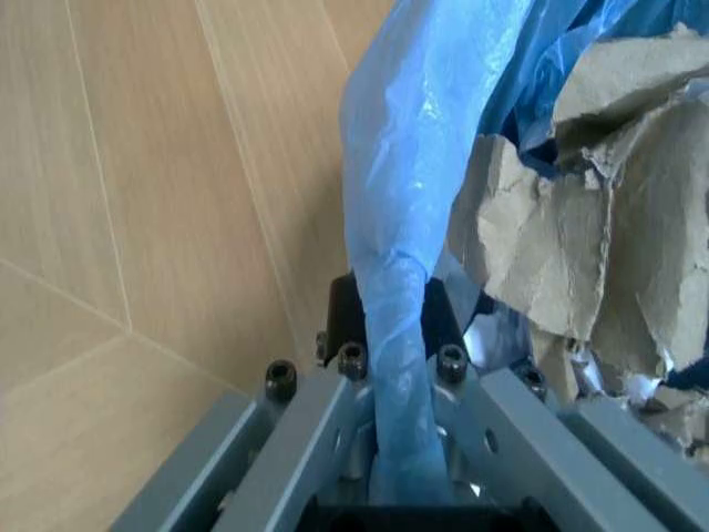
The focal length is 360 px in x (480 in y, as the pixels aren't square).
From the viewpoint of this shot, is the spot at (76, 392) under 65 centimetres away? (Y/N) Y
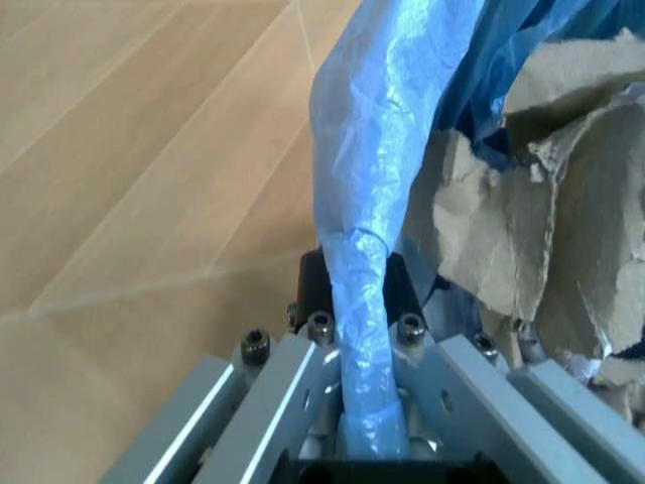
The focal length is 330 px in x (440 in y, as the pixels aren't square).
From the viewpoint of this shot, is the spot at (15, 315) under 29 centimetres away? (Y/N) N
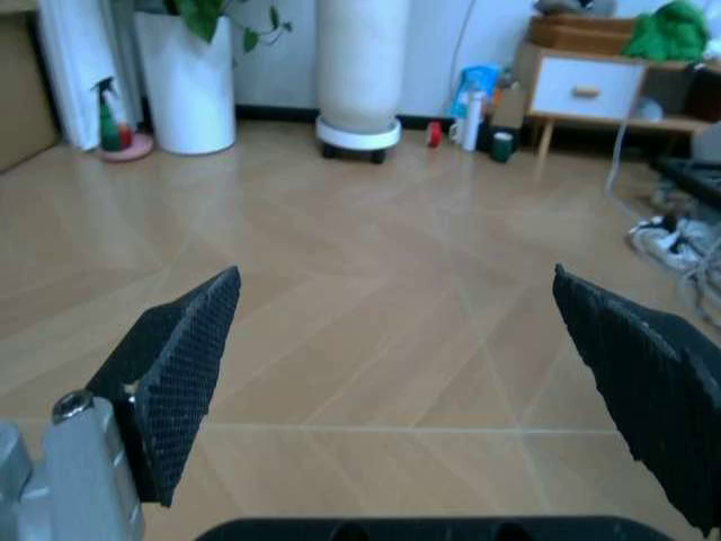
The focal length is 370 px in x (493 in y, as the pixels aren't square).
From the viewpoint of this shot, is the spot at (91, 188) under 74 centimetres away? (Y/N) N
